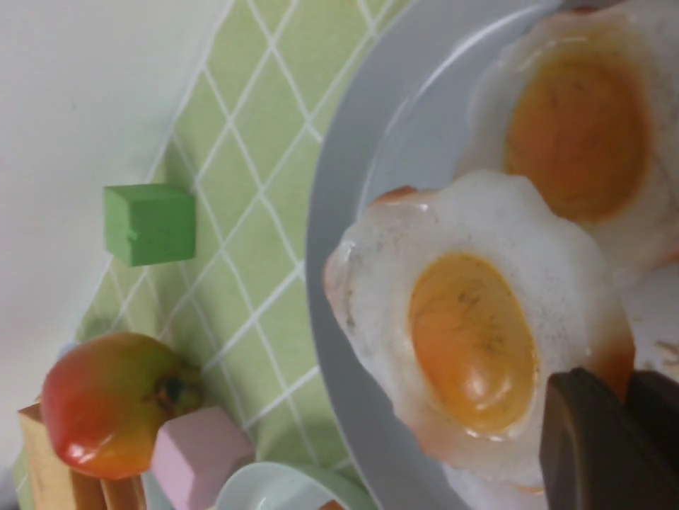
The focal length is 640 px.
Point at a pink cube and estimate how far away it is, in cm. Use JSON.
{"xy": [202, 447], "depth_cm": 31.8}
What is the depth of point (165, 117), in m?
0.339
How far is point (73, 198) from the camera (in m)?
0.372
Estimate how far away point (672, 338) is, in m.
0.154
